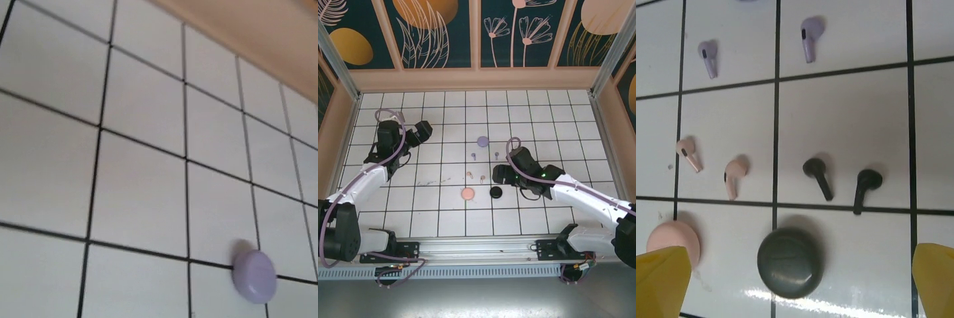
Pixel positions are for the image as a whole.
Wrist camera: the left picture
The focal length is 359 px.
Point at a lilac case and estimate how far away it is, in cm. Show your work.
Location: (253, 275)
Opposite edges: (254, 248), (254, 303)
Size in pixels = 303 − 248 = 55 px
Real size ≈ 4.9 cm
Depth = focal length × real size / size in pixels = 359 × 4.9 / 55 = 32.0 cm
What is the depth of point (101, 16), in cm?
37.7
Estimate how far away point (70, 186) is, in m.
0.278
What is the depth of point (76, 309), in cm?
24.3
